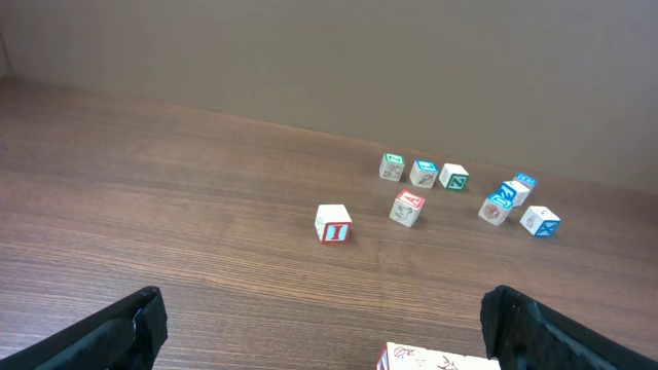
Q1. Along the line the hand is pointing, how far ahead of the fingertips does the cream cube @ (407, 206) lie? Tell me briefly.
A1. Approx. 28.4 cm.

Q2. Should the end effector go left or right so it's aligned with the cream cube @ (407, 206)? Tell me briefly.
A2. Confirmed: right.

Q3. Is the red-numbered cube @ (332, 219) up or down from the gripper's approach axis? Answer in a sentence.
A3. Move down.

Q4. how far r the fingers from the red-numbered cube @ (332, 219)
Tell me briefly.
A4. Roughly 25.6 cm.

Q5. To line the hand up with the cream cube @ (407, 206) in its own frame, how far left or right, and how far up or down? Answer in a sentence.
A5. You'd move 9.4 cm to the right and 12.9 cm down.

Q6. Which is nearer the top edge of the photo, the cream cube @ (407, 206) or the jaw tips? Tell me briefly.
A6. The cream cube @ (407, 206) is nearer the top of the photo than the jaw tips.

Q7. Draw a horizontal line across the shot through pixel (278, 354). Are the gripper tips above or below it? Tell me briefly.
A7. In the shot, the gripper tips are above pixel (278, 354).

